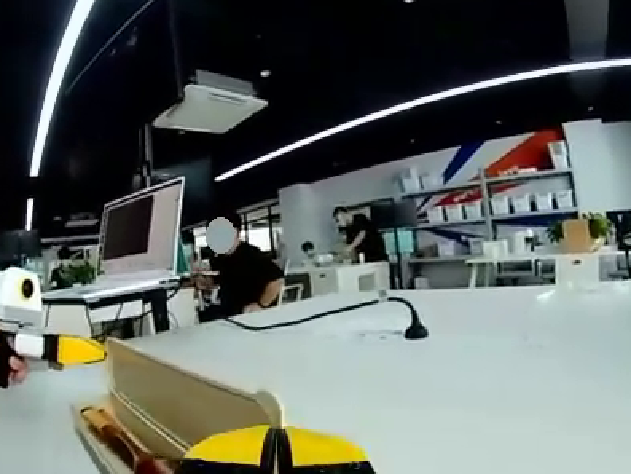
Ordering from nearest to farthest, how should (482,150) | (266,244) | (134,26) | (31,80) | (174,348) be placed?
1. (174,348)
2. (134,26)
3. (31,80)
4. (482,150)
5. (266,244)

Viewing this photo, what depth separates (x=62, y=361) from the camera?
0.232m

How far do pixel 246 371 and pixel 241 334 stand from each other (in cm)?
24.3

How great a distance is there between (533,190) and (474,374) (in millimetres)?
4823

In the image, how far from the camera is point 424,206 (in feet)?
17.161

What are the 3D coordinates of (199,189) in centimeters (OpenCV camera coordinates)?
(-73.9, -32.2, 207.9)

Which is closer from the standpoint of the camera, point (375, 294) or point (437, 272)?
point (375, 294)

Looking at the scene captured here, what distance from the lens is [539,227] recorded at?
12.859 feet

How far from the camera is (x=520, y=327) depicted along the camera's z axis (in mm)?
448

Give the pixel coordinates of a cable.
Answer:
(322,313)

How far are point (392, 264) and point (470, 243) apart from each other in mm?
1327

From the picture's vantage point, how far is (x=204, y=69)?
2.981 metres

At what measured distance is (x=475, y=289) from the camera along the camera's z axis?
922 mm

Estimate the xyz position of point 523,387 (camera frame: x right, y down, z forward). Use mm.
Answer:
(200, 131, 249)

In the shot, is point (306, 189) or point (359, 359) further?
point (306, 189)

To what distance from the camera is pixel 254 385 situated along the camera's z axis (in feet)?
1.131

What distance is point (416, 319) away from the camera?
1.597 feet

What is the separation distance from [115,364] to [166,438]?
10.5 centimetres
